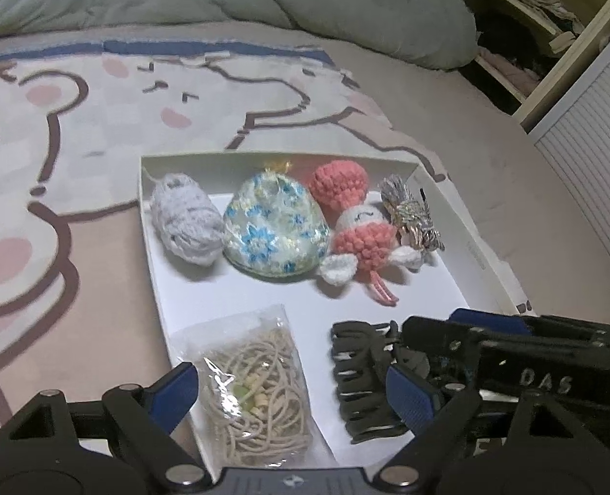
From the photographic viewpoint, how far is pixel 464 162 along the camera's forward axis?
2.081 feet

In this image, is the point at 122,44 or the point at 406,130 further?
the point at 406,130

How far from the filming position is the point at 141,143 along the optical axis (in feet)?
1.09

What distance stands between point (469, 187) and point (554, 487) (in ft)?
2.01

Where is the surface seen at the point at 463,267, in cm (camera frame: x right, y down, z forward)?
(17.6, 1.9, 37.7)

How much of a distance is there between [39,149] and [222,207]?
19.7cm

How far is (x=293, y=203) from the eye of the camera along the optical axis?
0.30 metres

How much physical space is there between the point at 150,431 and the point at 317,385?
194 millimetres

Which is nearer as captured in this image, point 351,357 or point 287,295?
point 351,357

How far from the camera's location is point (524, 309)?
0.38 metres

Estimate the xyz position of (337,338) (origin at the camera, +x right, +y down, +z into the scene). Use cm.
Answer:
(2.4, 6.7, 26.3)

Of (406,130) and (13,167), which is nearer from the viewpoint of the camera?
(13,167)

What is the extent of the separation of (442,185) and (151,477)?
47.7 centimetres

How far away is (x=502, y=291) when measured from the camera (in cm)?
33.7

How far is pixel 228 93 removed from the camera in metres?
0.44

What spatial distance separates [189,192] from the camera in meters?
0.26

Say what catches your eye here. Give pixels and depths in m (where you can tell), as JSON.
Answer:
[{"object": "floral pouch", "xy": [274, 234], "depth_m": 0.286}, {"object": "pink crochet doll", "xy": [359, 226], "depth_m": 0.300}, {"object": "grey yarn ball", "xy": [186, 226], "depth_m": 0.245}, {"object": "white shallow box", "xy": [157, 280]}, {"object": "cartoon bear blanket", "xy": [1, 202], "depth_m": 0.227}]

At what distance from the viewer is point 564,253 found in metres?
0.63
